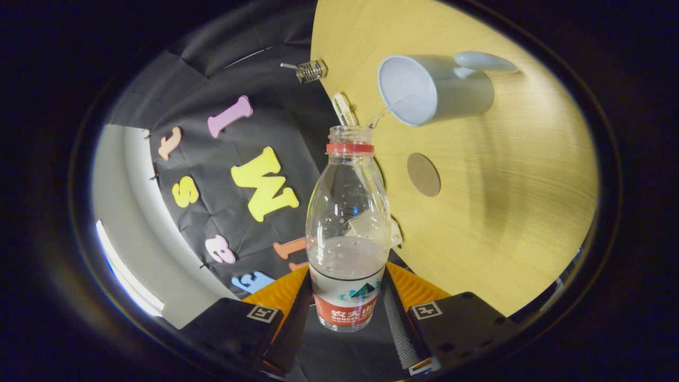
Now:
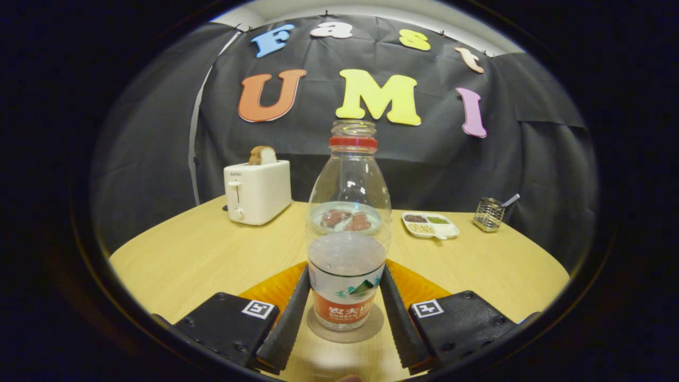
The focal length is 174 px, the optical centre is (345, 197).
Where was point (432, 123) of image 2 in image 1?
hidden
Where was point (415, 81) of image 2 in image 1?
hidden
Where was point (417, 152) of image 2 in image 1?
hidden
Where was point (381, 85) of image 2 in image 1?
hidden
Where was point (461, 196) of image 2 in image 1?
hidden
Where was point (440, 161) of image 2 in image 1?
hidden
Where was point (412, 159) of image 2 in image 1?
hidden
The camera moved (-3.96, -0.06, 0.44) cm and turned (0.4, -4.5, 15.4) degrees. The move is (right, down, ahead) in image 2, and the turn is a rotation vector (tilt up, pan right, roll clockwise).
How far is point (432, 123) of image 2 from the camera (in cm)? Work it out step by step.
Match in image 1: hidden, so can't triangulate
Depth ≈ 66.9 cm
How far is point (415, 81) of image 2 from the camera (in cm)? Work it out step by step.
Match in image 1: hidden, so can't triangulate
Depth ≈ 61.3 cm
